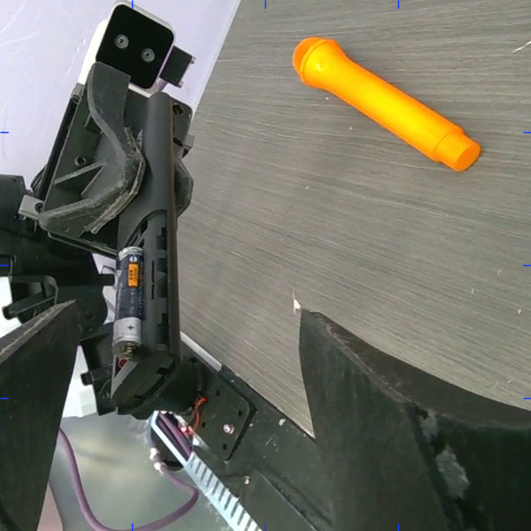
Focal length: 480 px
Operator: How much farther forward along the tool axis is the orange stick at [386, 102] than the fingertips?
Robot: In the gripper's forward direction, the gap from the tips to the orange stick at [386, 102] measures 0.300 meters.
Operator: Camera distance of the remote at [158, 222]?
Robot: The camera sees the remote at [158, 222] at a depth of 0.170 meters.
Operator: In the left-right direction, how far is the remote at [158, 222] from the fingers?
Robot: With respect to the gripper tips, the lateral displacement of the remote at [158, 222] is 0.010 meters to the left.
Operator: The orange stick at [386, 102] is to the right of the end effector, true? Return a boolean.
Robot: True
